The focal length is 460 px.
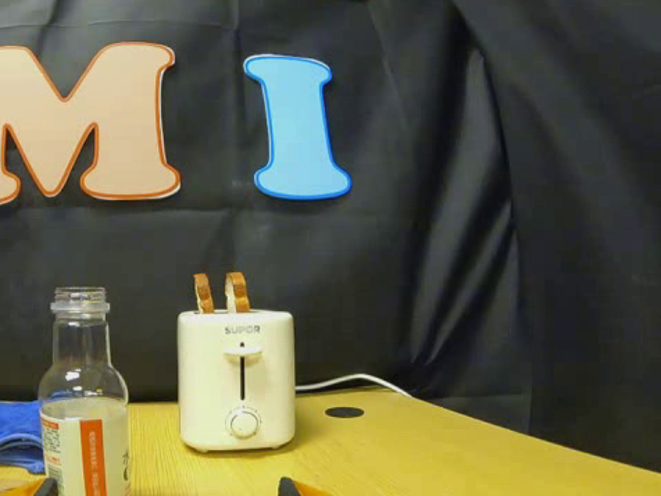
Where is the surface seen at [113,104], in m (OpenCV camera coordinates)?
(-0.340, -0.285, 0.645)

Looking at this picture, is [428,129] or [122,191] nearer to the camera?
[122,191]

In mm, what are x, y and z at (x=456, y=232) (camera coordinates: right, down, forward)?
(260, -39, 887)

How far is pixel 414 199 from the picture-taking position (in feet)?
2.85

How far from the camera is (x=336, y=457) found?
47.1 cm

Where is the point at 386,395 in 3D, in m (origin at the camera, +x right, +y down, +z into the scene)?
(0.119, 0.301, 0.788)

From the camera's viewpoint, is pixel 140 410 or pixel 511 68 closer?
pixel 140 410

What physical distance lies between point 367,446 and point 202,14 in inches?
34.51

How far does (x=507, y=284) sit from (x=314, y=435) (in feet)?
1.90

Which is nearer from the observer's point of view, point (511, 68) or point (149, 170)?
point (149, 170)

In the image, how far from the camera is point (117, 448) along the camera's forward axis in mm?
255

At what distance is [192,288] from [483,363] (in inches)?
24.92

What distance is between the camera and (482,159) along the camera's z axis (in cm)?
92.3

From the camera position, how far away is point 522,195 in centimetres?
91.4

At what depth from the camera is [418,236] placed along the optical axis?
34.26 inches

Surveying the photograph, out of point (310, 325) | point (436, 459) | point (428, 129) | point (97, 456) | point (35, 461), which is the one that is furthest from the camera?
point (428, 129)

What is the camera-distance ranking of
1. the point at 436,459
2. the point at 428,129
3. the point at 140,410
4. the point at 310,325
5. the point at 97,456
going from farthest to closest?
1. the point at 428,129
2. the point at 310,325
3. the point at 140,410
4. the point at 436,459
5. the point at 97,456

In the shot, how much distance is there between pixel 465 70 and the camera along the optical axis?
976 mm

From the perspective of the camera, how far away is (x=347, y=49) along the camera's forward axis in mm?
865

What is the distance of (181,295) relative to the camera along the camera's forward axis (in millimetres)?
669

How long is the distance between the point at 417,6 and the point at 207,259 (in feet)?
2.93

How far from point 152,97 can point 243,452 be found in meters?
0.64

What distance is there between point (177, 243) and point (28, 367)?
34.0cm
